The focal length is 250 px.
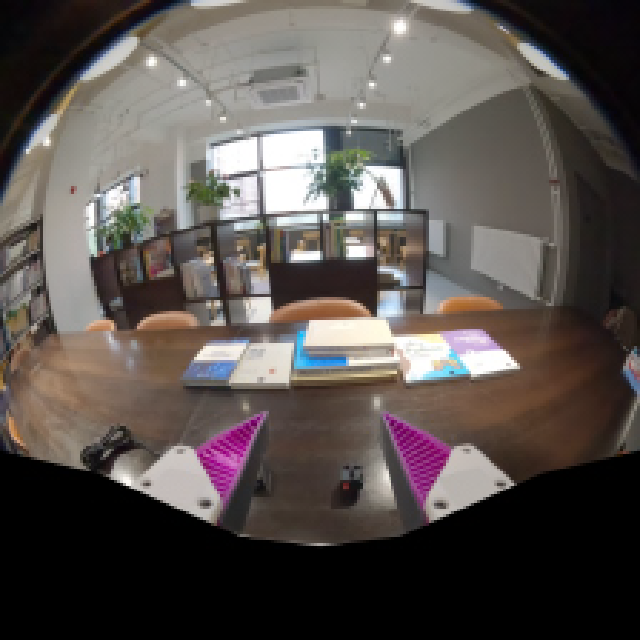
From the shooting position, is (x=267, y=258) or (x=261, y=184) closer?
(x=267, y=258)

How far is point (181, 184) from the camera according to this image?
4967 millimetres

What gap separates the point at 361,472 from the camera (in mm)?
333

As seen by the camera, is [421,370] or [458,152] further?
[458,152]

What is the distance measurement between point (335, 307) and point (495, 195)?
3191 millimetres

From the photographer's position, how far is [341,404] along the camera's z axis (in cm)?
55.6

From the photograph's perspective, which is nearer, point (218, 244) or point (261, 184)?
point (218, 244)

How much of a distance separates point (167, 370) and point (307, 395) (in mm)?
492

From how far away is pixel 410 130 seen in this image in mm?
4304

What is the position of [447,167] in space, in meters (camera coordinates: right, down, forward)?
(2.346, -2.821, 3.539)

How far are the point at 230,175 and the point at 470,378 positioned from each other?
6.81 metres

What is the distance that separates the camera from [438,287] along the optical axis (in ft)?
13.24

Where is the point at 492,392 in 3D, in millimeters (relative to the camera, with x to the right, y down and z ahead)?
(446, 191, 512)

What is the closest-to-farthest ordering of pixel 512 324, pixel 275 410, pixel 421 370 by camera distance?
pixel 275 410
pixel 421 370
pixel 512 324

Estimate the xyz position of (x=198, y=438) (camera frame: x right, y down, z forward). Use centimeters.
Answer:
(-26.7, 26.1, 45.4)

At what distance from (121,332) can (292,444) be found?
1188mm

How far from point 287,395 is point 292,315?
516 millimetres

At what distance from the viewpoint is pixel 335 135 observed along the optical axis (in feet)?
16.60

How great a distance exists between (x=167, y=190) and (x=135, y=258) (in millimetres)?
4651

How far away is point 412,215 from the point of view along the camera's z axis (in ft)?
6.11

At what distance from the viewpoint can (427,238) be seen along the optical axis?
1.70 metres

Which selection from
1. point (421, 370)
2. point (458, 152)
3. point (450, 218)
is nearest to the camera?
point (421, 370)

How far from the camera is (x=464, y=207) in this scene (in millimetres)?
3367
